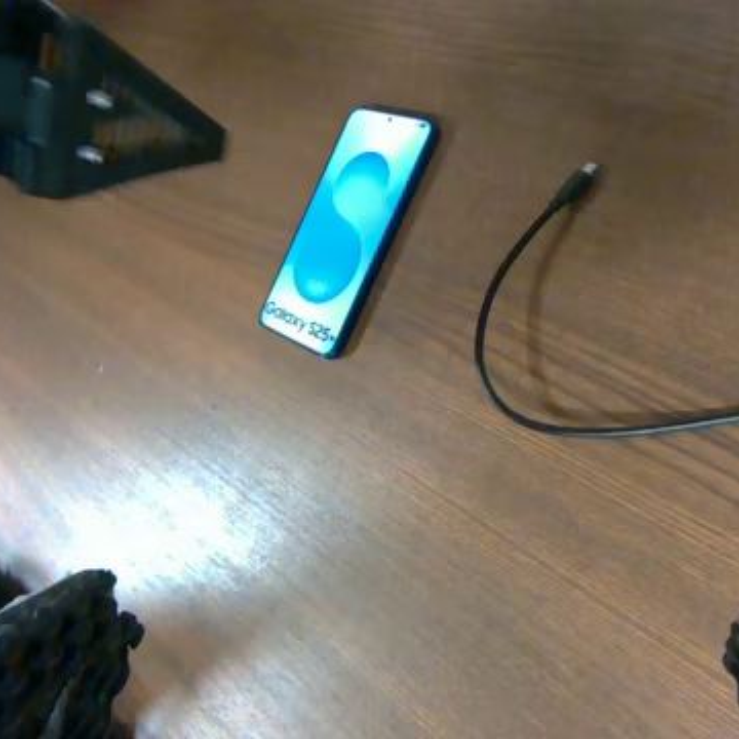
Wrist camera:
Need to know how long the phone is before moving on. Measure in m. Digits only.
0.160
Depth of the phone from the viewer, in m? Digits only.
0.424
